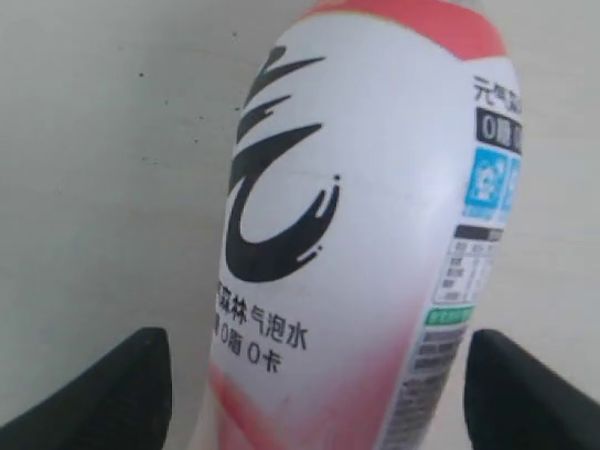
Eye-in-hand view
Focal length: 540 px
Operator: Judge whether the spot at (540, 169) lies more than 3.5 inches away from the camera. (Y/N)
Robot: Y
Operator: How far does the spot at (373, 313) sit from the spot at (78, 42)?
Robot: ~5.7 inches
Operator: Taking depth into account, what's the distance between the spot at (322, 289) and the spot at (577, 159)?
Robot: ~4.2 inches
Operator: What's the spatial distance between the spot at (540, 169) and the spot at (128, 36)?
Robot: ~5.5 inches
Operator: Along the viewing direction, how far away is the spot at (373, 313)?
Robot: ~3.9 inches
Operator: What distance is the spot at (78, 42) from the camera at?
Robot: ~7.2 inches
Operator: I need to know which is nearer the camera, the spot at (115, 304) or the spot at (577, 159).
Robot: the spot at (577, 159)
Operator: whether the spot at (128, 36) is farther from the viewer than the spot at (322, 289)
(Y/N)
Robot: Y
